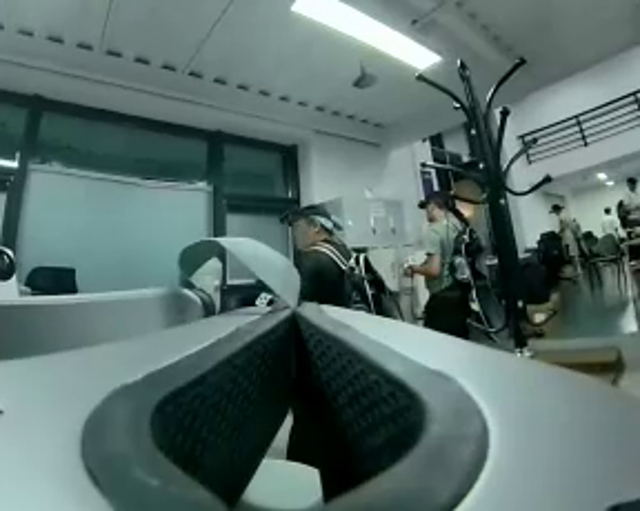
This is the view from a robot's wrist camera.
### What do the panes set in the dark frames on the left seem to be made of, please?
They seem to be made of glass.

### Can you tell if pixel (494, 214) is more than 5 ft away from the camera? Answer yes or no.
No

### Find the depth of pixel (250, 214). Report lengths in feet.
11.1

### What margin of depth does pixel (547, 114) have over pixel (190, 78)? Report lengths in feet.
12.8

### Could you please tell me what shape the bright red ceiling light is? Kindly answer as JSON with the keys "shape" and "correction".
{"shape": "long rectangle", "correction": "The ceiling light is white, not bright red."}

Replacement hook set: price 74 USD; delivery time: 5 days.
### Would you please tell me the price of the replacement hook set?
The replacement hook set is priced at 74 USD.

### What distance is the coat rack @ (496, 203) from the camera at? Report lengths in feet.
2.6

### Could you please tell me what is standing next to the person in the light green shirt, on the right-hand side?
A black coat rack with curved hooks is standing next to that person.

